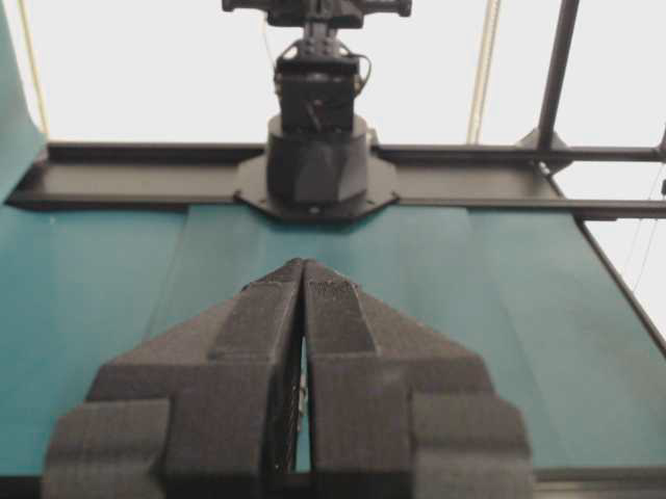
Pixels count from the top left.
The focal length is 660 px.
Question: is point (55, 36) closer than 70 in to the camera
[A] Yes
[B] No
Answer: [A]

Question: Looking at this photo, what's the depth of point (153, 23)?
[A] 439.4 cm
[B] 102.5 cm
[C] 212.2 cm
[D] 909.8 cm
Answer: [B]

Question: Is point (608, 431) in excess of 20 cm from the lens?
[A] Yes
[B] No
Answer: [A]

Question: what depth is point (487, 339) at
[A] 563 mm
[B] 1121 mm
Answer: [A]

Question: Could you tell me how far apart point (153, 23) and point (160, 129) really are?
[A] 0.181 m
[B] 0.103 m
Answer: [A]

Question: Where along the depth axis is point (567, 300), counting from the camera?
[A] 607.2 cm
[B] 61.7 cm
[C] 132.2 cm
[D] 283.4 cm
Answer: [B]

